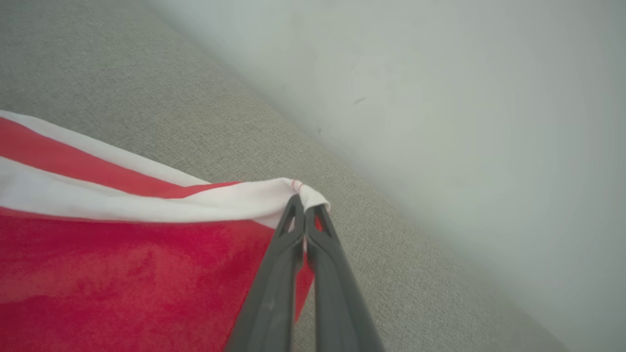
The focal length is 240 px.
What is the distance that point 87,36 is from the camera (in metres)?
0.212

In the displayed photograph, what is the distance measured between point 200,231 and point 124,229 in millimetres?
45

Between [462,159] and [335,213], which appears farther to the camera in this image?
[462,159]

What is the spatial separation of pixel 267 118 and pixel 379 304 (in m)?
0.203

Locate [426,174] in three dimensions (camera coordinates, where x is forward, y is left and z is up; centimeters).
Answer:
(37.2, -17.5, 3.2)

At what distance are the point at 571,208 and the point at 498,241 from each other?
108 mm

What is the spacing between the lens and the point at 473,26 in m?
0.239

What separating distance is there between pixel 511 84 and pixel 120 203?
374mm

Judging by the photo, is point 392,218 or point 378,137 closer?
point 392,218

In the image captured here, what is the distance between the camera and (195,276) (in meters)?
0.152

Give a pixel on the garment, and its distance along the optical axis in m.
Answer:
(122, 273), 0.140 m

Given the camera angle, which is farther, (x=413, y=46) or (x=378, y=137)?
(x=378, y=137)

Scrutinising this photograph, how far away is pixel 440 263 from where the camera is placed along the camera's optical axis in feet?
0.754

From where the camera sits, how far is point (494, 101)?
270 mm

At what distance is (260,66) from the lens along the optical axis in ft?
1.331

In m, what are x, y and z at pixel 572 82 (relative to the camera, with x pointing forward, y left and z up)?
(0.223, -0.259, 0.112)

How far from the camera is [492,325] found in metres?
0.213

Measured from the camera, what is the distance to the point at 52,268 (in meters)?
0.128
